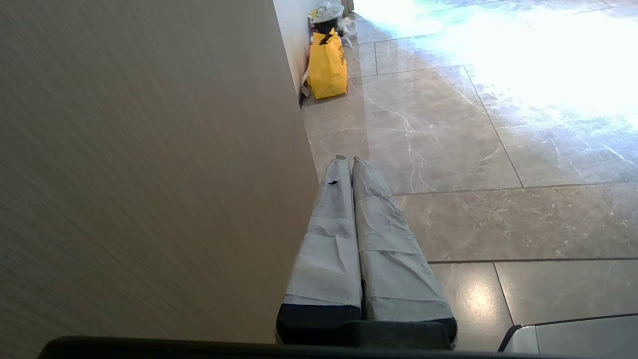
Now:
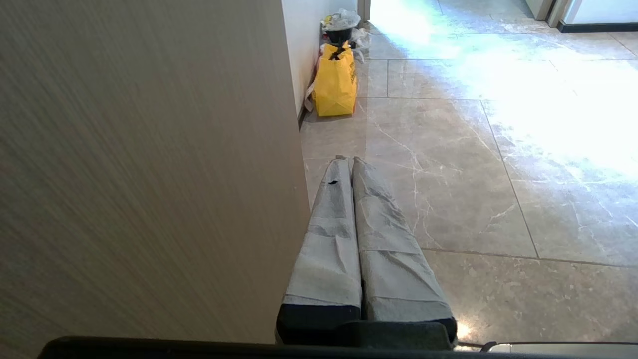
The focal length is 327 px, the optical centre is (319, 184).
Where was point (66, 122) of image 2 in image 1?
[174, 15]
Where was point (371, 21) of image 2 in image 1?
[355, 10]
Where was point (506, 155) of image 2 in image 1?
[490, 108]
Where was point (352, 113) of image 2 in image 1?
[345, 93]
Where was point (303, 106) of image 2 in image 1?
[301, 92]
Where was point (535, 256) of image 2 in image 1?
[520, 186]
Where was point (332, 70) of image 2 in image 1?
[322, 53]
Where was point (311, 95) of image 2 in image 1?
[306, 81]
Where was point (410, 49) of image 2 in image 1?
[395, 30]
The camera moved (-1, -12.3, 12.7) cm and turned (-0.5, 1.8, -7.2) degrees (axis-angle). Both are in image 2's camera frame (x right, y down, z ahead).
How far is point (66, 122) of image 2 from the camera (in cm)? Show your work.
In image 1: (174, 15)
Lens distortion: small
Without the rotation = (174, 15) rotated by (0.5, -1.8, 7.2) degrees = (184, -9)
Shift in y = -9 − 122 = -131 px
Pixels from centre = -9 − 184 = -193 px
Depth = (focal length × move down − pixels from centre × move ahead) / shift = (327 × (-12.3) − (-193) × 12.7) / (-131) = (-4022.1 − (-2451.1)) / (-131) = -1571 / (-131) = 12.0 cm
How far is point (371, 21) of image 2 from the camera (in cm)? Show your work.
In image 1: (355, 10)
Lens distortion: small
Without the rotation = (355, 10) rotated by (0.5, -1.8, 7.2) degrees = (366, 12)
Shift in y = 12 − 21 = -9 px, too small to triangulate
Depth ≈ 226.4 cm
